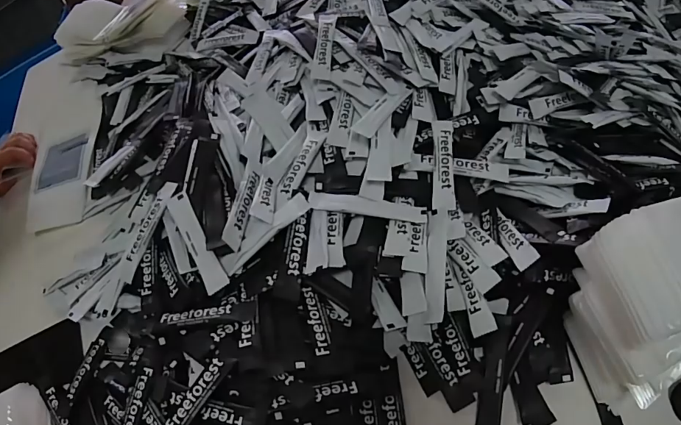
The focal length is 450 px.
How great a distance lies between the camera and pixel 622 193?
1.404 ft

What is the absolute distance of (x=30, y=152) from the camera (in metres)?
0.645

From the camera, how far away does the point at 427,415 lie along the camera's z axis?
388mm

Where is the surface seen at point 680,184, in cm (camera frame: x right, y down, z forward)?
(40.3, -5.5, 42.9)

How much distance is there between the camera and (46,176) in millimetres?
602

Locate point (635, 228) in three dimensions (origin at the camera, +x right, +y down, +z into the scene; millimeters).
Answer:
(218, 2, 285)

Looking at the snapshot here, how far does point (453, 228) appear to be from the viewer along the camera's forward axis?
0.450 meters

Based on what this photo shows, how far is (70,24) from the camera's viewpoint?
783 millimetres

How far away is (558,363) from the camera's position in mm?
390

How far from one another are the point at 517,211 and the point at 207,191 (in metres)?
0.333

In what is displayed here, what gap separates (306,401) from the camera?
1.217 feet

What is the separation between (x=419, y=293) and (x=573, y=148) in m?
0.253

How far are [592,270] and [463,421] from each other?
0.186m

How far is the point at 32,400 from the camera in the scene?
38.8cm

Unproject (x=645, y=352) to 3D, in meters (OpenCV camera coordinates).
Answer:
(0.239, 0.099, 0.282)
